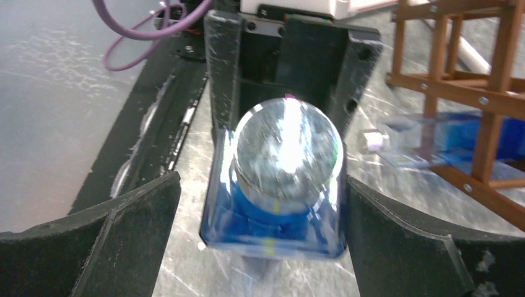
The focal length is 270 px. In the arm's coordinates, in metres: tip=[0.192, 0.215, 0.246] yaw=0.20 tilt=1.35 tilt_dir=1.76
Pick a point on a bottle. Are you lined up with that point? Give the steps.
Bottle: at (416, 142)
Where the gripper would land if lowered straight down: (257, 180)
Offset right in the image ~ 0.203 m
Offset up in the image ~ 0.110 m
Image right, in the arm's axes = (cos(yaw), sin(yaw)) = (cos(0.20), sin(0.20)) = (0.980, 0.199)
Image up, in the arm's axes = (-sin(yaw), cos(yaw)) = (-0.199, 0.980)
Move = offset right * image right + offset up * image up = 0.203 * (0.980, 0.199) + 0.110 * (-0.199, 0.980) = (0.177, 0.148) m
Target = tip + move = (0.192, 0.215) + (0.177, 0.148) = (0.369, 0.363) m
Distance to move = sqrt(0.177**2 + 0.148**2) = 0.231 m
Lined up (within 0.02 m)? 0.231 >= 0.02, so no
